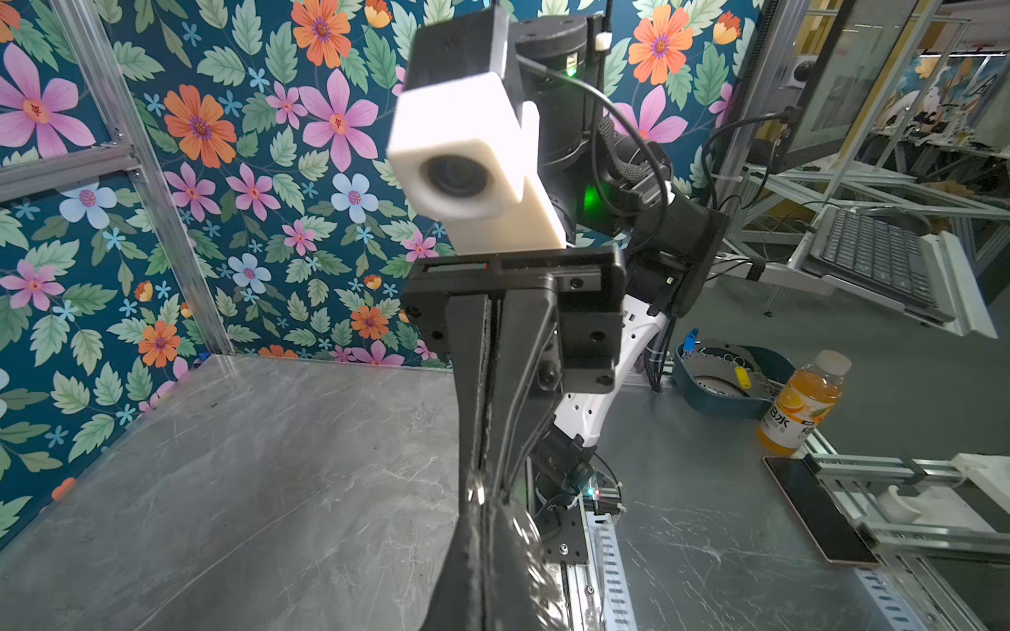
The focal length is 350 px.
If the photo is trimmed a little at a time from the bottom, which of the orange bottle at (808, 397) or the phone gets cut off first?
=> the phone
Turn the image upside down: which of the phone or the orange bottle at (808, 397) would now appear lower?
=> the orange bottle
